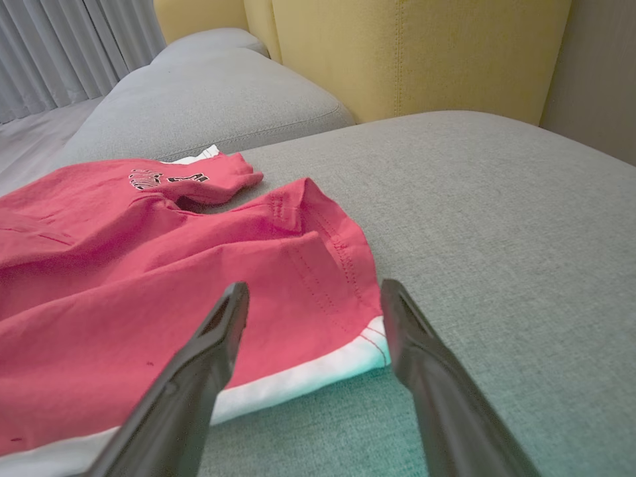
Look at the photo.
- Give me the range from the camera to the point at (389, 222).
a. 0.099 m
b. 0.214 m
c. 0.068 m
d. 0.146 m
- b.
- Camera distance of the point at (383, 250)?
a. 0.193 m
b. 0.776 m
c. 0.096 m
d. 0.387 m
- a.
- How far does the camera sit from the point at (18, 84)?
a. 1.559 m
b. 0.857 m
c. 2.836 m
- c.
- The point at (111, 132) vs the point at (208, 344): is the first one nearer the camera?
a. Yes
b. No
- b.
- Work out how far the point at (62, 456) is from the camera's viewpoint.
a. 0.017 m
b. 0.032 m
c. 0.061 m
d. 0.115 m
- d.
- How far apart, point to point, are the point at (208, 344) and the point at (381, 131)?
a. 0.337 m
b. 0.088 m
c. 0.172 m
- a.
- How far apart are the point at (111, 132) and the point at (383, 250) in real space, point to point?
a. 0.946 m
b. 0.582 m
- b.
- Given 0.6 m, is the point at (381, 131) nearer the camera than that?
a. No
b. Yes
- b.
